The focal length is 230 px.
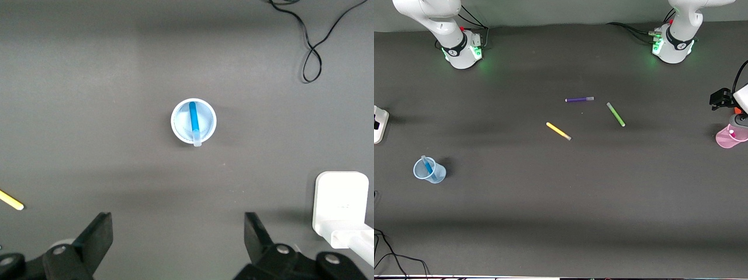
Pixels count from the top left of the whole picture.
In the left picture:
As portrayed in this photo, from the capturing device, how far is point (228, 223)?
0.590 m

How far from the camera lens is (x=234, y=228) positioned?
0.592m

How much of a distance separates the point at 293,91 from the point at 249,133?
139 mm

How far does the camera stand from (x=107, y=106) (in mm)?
554

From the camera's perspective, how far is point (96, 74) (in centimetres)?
54.3

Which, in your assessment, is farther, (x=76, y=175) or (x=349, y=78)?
(x=76, y=175)

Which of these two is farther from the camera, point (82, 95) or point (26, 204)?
point (26, 204)

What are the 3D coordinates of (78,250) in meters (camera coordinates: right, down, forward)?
(-0.056, 0.055, 0.113)

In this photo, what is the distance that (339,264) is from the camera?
91mm

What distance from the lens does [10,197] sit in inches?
23.63

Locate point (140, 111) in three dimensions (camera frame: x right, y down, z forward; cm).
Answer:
(-11.7, -7.3, 55.2)

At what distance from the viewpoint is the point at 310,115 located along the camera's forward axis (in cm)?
53.3

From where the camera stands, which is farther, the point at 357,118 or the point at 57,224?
the point at 57,224

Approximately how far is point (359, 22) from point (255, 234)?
0.596 m

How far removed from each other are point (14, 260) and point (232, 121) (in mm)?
492

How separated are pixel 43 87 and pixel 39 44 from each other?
10.2 cm

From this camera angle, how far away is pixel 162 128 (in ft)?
1.826
